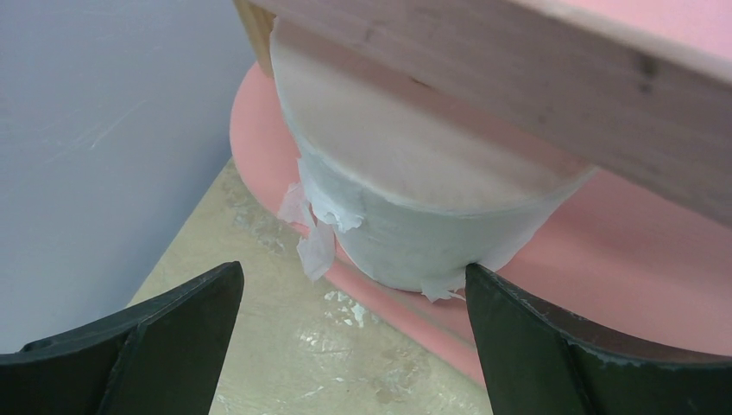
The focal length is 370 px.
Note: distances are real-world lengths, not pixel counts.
range the spot at pixel (40, 390) to the spot at pixel (265, 62) = 8 inches.
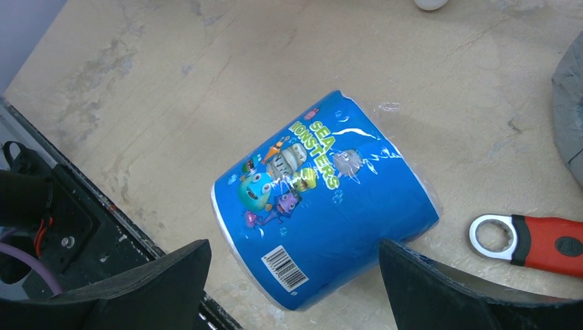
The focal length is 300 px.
range the spot at pixel (136, 208) to the spot at pixel (238, 226) = 9 inches.
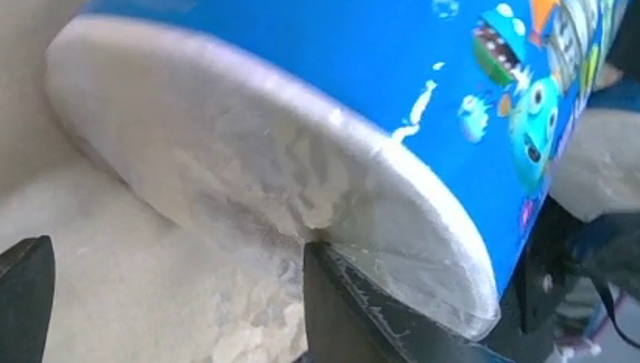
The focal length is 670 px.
range the spot at pixel (41, 122) to the spot at pixel (119, 77) = 2 inches.
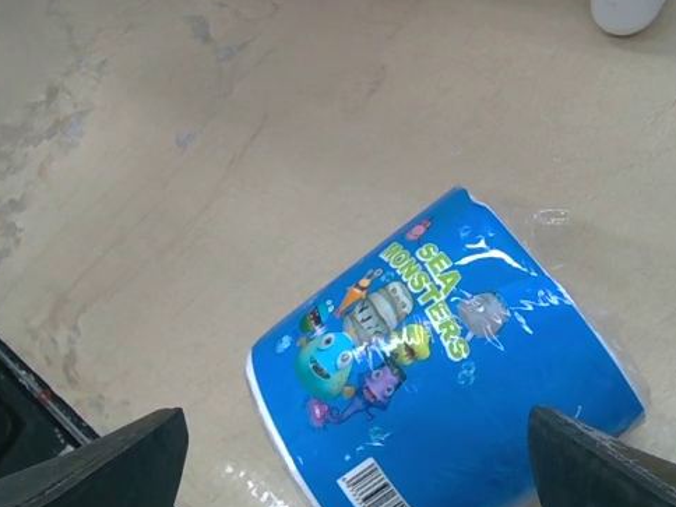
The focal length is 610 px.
range the spot at pixel (393, 194) to the spot at pixel (495, 92) = 3 inches.
